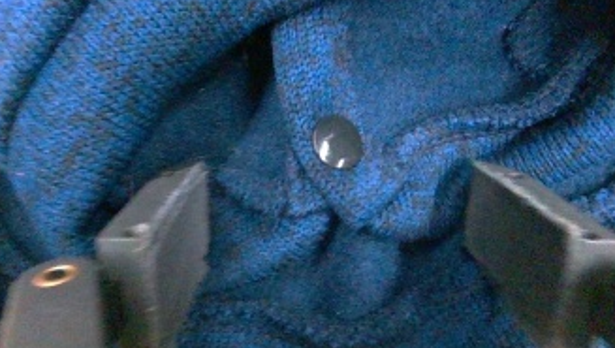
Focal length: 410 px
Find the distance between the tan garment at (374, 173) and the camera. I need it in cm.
not in frame
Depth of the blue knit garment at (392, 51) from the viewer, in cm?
9.8 centimetres
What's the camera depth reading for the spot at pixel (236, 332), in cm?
9.0 centimetres
